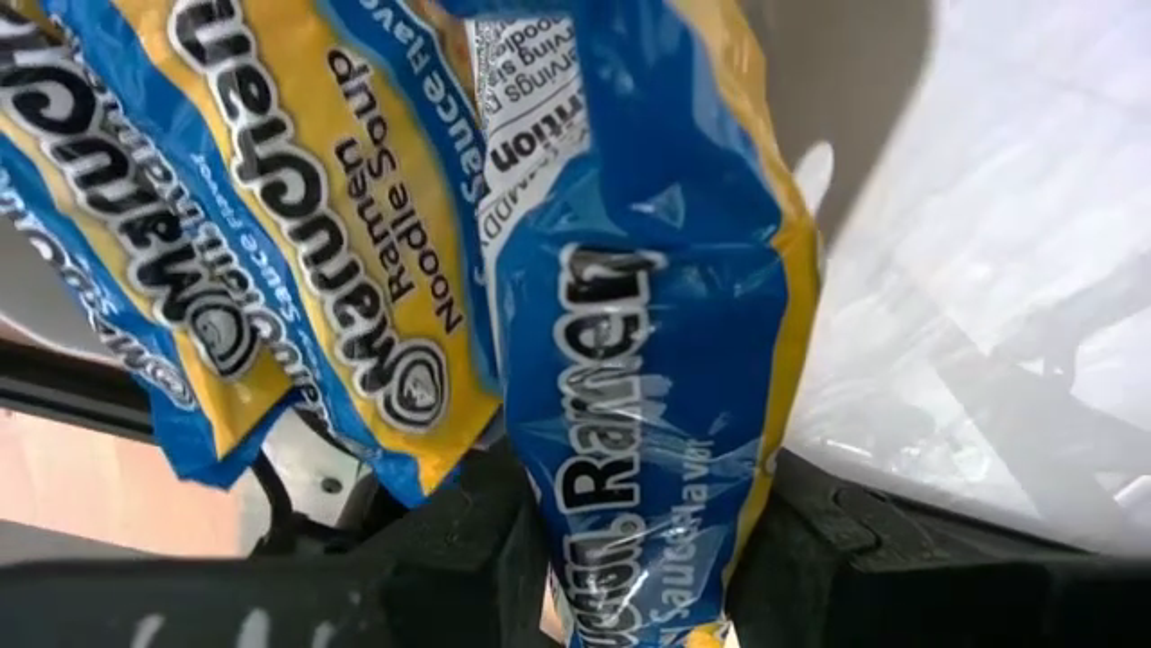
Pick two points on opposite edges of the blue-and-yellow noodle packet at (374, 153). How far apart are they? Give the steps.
True size ≈ 5.6 cm
Endpoints: (241, 245), (465, 92)
Size in the image = √((465 − 241)² + (245 − 92)²) = 271 px
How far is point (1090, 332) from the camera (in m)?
0.224
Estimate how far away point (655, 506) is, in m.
0.071
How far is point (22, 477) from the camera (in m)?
0.286
